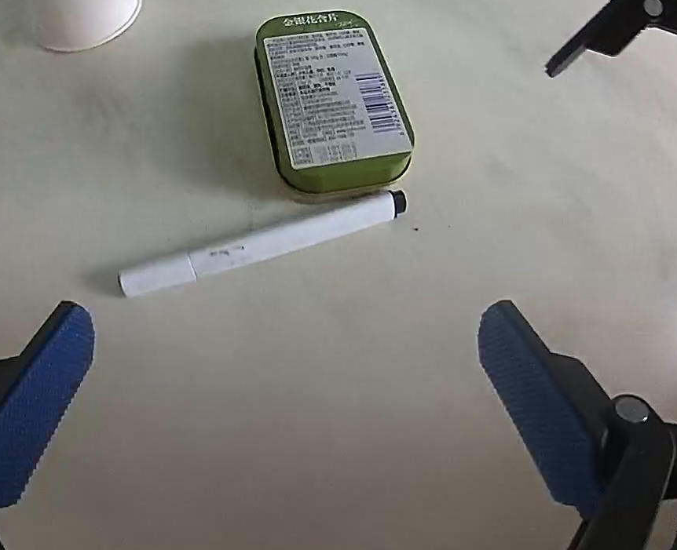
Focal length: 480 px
Could you estimate how far the green tin @ (x=333, y=100) is from the camera? I need it in centimetres.
Roughly 19.9cm
is there a white marker here
(Y/N)
Y
